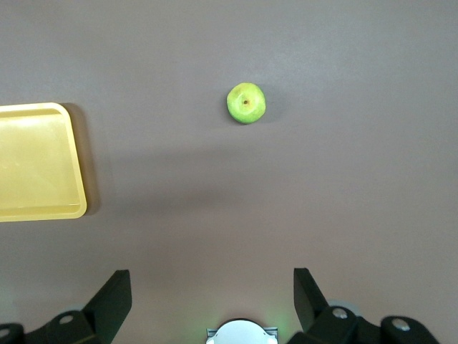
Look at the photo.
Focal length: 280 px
- What is the remaining forward travel for the fingers to reach the round green apple at (245, 98)?
- Close to 0.384 metres.
- what's the in-plane offset to the round green apple at (245, 98) from the tool tip's line
- 0.043 metres right and 0.158 metres up in the gripper frame.
